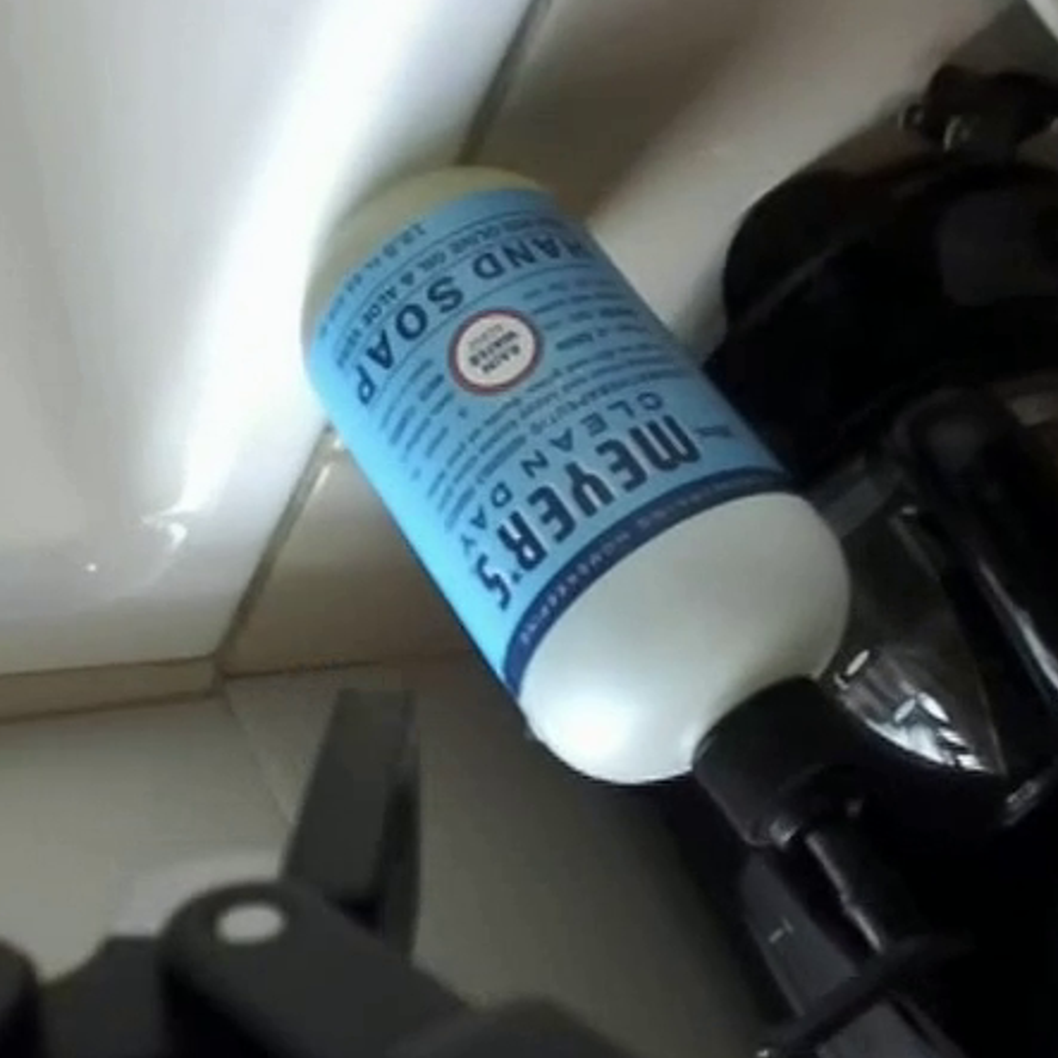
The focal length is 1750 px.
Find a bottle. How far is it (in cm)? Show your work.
Position in the image: (560, 459)
Opposite edges: (422, 567), (694, 360)
Apparent size = sqrt((694 - 422)^2 + (567 - 360)^2) = 342 px
True size: about 6.4 cm
Distance = focal length * true size / apparent size = 1750 * 6.4 / 342 = 32.7 cm
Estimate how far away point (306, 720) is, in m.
0.470
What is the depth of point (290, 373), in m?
0.385
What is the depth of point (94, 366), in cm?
40.4
